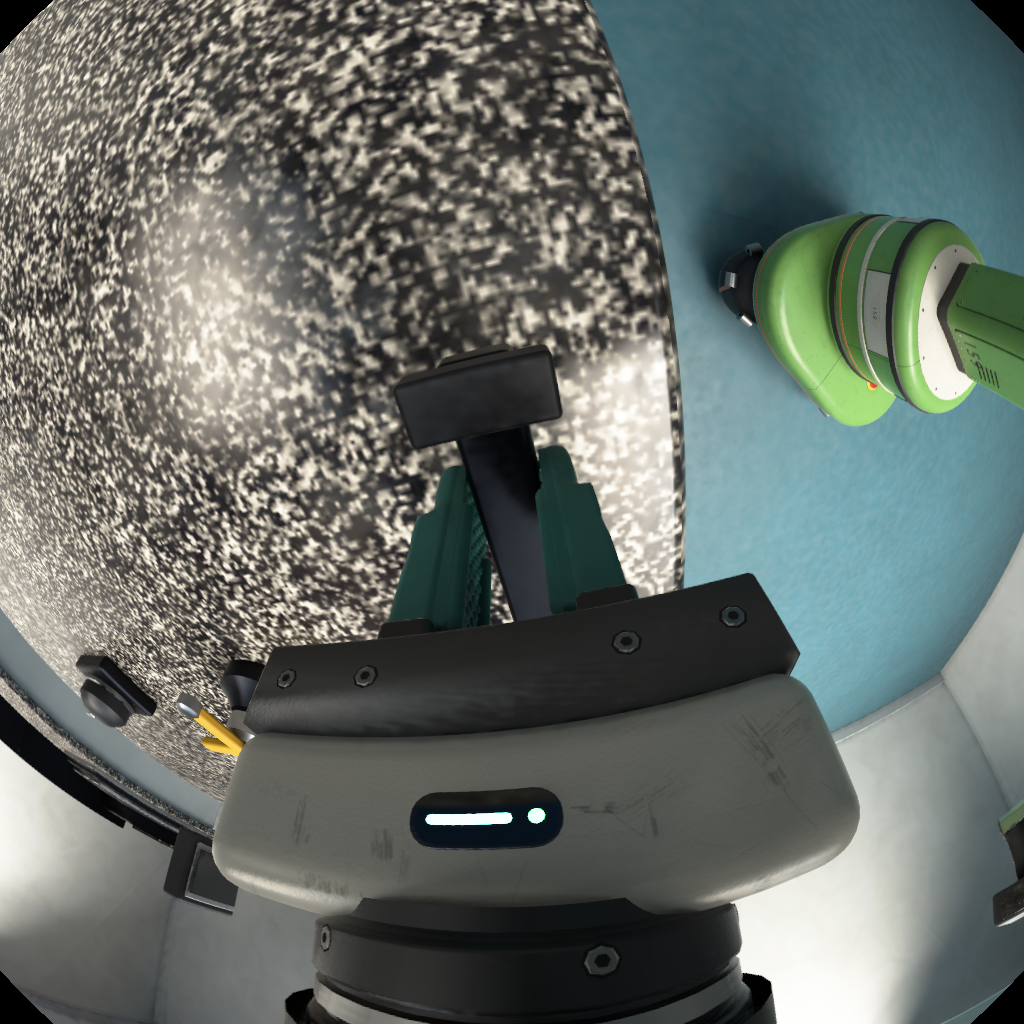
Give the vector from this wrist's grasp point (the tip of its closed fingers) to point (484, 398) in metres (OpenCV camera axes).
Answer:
(-0.007, -0.021, -0.047)

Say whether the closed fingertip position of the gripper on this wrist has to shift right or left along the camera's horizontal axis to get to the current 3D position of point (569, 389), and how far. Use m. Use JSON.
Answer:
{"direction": "right", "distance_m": 0.032}

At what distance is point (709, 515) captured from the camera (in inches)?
48.00

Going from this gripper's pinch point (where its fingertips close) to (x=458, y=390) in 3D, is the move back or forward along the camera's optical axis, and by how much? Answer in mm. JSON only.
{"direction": "back", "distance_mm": 48}

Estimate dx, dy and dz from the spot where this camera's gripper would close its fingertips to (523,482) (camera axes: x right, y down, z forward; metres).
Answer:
(0.004, -0.001, -0.018)

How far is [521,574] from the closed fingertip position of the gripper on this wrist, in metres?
0.03

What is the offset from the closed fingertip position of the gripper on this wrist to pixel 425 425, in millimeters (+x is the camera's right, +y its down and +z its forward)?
(-23, -15, -43)

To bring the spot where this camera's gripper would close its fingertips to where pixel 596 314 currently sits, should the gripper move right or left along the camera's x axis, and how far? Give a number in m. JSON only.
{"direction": "right", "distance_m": 0.044}

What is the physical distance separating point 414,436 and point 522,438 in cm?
3.4

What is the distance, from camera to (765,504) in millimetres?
1200

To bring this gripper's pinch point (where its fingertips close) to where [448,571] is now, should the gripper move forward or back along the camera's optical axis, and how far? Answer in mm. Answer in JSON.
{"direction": "back", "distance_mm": 54}

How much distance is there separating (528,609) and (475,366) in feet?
0.34

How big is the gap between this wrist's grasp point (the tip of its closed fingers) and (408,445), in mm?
105

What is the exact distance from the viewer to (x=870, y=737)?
2.37 metres

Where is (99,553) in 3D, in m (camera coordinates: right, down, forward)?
(-0.436, 0.044, 0.281)

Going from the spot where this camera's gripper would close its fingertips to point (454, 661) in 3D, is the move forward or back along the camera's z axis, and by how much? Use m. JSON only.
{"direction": "back", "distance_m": 0.090}

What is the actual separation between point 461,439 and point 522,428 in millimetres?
21

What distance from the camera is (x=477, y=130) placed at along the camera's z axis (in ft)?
0.46

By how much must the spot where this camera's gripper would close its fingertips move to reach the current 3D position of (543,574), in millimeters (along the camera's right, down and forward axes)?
(13, 33, 4)

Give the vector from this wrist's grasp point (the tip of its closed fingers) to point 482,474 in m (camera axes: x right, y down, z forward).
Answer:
(-0.009, -0.003, -0.020)
